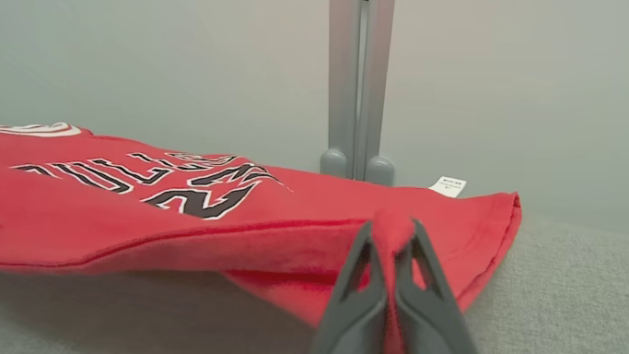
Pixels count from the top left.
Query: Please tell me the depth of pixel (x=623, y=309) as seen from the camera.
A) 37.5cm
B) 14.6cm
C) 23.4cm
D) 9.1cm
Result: C)
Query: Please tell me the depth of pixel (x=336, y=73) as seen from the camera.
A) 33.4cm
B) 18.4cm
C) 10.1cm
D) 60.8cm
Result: D)
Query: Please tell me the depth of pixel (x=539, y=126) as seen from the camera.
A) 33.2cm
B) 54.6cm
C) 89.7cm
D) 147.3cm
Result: B)
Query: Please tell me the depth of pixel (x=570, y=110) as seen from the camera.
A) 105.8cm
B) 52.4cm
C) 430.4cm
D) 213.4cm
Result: B)
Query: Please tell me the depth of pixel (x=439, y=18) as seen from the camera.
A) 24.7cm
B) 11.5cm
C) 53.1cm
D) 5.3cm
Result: C)
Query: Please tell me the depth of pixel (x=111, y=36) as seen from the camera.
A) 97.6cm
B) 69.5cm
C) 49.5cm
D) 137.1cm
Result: B)
